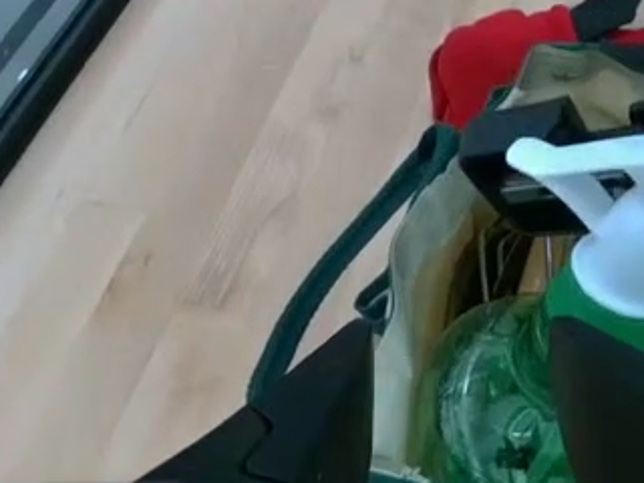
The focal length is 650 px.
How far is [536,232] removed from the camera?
0.214 metres

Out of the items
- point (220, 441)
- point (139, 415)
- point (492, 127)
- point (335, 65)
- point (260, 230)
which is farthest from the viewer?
point (335, 65)

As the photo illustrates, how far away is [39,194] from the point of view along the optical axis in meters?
0.451

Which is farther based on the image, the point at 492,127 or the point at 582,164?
the point at 492,127

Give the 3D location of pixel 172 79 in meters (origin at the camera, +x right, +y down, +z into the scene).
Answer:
(-0.106, -0.117, 0.480)

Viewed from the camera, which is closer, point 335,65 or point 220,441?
point 220,441

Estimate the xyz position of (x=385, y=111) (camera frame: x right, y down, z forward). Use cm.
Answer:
(4.3, -8.6, 42.9)

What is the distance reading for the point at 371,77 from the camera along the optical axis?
1.465ft

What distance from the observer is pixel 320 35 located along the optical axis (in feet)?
1.558

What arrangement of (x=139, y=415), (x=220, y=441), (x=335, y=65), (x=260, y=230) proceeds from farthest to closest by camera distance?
1. (x=335, y=65)
2. (x=260, y=230)
3. (x=139, y=415)
4. (x=220, y=441)

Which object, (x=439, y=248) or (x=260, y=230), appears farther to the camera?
(x=260, y=230)

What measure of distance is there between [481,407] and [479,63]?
243 mm

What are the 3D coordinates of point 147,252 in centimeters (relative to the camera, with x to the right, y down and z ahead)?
(-10.5, 0.6, 41.2)

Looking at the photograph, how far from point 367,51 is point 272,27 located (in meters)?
0.078

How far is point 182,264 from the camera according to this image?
0.403 m

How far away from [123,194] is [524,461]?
32.6 cm

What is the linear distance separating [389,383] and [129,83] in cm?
36.1

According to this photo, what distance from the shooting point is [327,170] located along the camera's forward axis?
1.363 ft

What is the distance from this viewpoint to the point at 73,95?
1.612ft

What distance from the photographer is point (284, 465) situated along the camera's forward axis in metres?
0.062

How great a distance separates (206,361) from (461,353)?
0.194 meters

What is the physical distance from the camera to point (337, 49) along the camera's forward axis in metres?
0.465

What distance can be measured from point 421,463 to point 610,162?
11.0cm
